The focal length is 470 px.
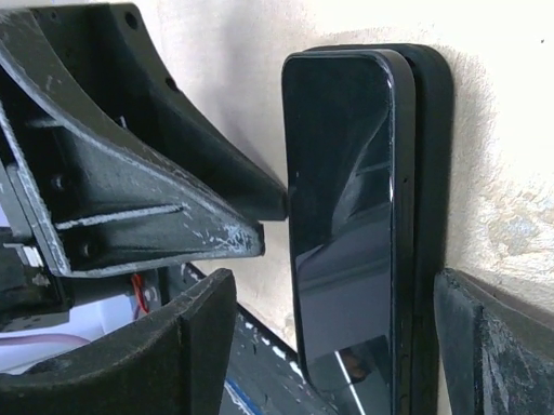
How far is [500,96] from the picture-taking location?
120mm

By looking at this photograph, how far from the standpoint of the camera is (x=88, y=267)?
20.3 cm

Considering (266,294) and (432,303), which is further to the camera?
(266,294)

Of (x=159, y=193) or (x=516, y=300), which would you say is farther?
(x=159, y=193)

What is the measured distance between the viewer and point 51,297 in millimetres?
432

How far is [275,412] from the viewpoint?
0.280m

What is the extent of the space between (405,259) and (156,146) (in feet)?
0.448

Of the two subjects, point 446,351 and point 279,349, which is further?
point 279,349

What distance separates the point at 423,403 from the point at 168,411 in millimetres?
102

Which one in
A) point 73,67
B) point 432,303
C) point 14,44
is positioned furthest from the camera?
point 73,67

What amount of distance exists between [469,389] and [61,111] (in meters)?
0.158

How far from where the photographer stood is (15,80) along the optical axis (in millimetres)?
171

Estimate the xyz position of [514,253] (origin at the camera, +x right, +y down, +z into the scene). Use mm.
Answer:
(67, 13, 124)

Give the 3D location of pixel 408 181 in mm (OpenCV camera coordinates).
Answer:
(39, -8, 134)

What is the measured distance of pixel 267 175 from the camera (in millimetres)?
222

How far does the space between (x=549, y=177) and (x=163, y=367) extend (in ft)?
0.328

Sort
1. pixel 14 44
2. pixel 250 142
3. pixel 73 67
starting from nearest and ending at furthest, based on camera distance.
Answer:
pixel 14 44
pixel 73 67
pixel 250 142

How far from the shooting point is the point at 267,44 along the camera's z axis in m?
0.216

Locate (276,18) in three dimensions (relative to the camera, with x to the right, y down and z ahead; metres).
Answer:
(0.000, -0.081, 0.206)

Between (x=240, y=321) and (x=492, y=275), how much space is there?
0.198m

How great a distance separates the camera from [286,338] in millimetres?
257

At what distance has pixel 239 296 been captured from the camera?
30.2cm

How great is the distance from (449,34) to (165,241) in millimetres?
133
